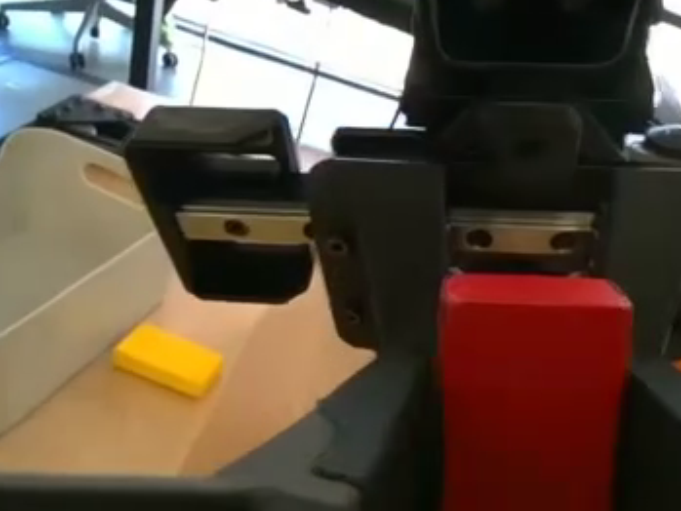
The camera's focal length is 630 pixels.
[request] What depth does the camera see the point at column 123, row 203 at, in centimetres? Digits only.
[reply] 50
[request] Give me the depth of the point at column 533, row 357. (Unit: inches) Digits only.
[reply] 3
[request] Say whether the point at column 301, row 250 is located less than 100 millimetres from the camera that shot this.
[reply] no
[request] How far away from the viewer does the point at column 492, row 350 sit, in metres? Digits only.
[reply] 0.08
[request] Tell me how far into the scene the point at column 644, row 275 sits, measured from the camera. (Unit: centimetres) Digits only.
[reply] 13
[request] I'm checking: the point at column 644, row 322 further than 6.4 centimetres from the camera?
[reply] yes
